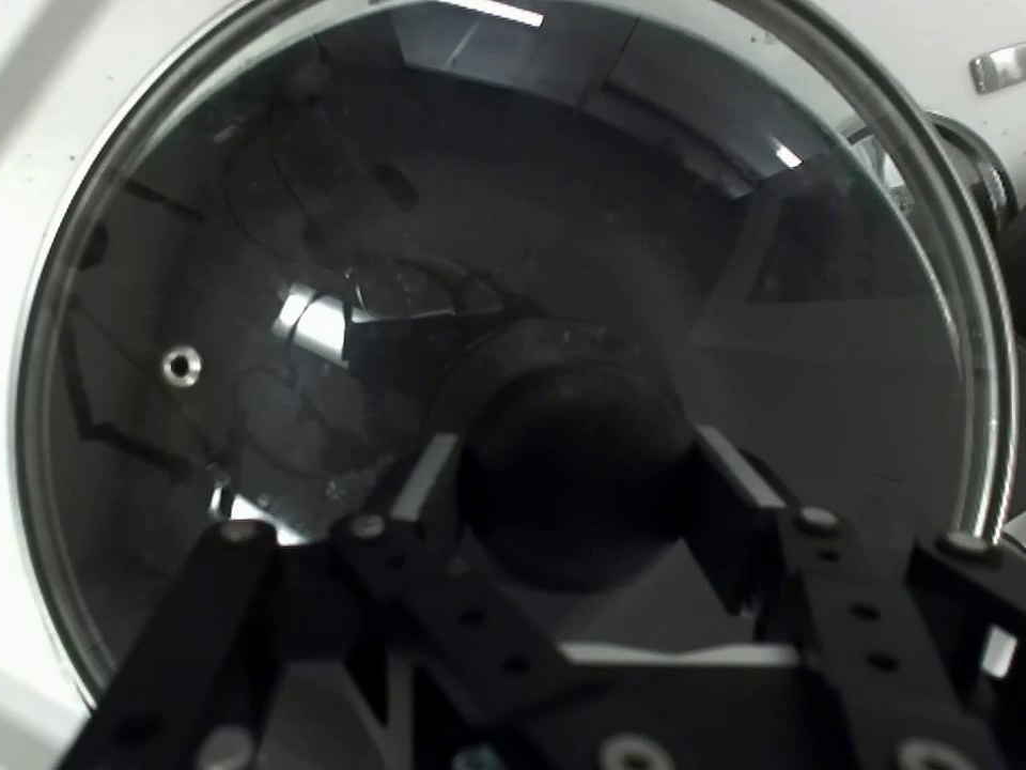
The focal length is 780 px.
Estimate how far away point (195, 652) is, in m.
0.092
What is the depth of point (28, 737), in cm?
29.8
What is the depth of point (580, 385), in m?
0.159
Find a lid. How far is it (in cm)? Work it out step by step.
Location: (425, 201)
Endpoints: (22, 374), (971, 202)
Apparent size = sqrt((971 - 22)**2 + (374 - 202)**2) = 964 px
Actual size ~ 24.8 cm
Distance from the camera = focal length * actual size / apparent size = 780 * 24.8 / 964 = 20.1 cm
